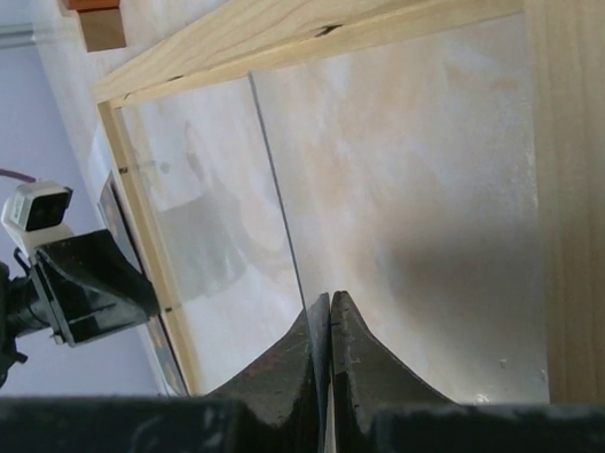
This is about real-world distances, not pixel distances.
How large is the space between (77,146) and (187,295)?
0.54m

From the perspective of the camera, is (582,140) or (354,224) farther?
(354,224)

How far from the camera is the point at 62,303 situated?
0.47 metres

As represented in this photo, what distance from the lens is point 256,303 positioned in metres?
0.27

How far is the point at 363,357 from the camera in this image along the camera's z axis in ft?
0.30

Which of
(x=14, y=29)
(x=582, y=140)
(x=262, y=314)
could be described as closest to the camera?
(x=582, y=140)

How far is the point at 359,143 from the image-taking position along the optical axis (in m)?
0.14

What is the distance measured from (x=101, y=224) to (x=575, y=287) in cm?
96.9

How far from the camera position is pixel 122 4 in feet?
1.02

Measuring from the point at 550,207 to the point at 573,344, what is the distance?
0.02 metres

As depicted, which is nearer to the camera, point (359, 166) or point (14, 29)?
point (359, 166)

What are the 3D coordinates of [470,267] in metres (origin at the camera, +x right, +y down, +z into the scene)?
(0.040, 0.010, 0.114)

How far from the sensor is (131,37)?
1.048 ft

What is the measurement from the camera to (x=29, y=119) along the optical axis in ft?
3.06

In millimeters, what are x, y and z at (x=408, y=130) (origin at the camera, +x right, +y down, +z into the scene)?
(26, -23, 119)

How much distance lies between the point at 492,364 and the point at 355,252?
5.7 cm

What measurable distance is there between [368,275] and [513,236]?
6.3cm

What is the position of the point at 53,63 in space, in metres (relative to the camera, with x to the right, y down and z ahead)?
(-0.363, -0.239, 0.757)

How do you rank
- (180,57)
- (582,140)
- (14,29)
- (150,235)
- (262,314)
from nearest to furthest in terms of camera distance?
1. (582,140)
2. (180,57)
3. (262,314)
4. (150,235)
5. (14,29)

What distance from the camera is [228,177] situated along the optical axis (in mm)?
242

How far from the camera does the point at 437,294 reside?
0.13 meters

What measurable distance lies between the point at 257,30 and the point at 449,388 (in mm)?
119

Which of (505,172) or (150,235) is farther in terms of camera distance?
(150,235)
